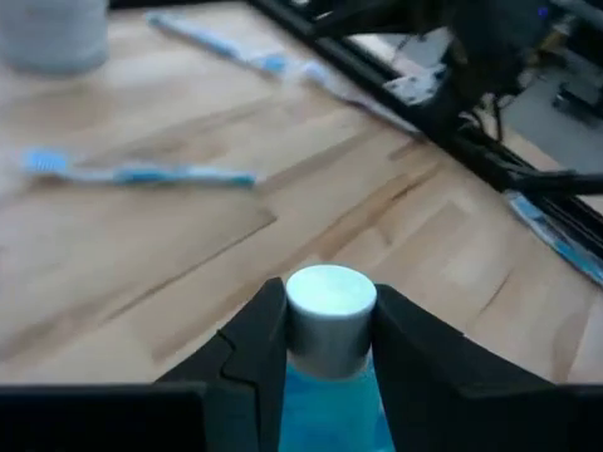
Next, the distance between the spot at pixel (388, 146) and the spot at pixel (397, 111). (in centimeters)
about 8cm
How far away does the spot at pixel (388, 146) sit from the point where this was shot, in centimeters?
about 49cm
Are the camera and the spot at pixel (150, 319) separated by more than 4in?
yes
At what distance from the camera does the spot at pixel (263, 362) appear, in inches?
about 3in
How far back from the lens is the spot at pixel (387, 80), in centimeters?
about 58cm
